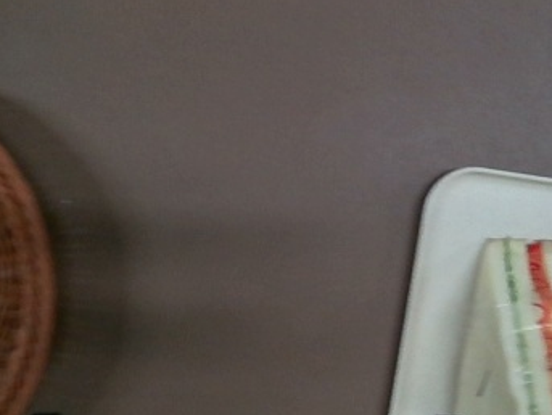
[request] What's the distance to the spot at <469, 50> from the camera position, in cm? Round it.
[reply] The depth is 42 cm.
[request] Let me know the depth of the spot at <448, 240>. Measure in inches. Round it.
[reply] Roughly 17 in.
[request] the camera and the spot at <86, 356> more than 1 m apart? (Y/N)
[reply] N
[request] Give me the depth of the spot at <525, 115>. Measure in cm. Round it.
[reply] Roughly 42 cm from the viewpoint.
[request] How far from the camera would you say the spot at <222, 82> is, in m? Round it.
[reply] The spot at <222, 82> sits about 0.44 m away.
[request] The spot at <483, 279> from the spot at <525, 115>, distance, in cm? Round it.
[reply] About 12 cm apart.
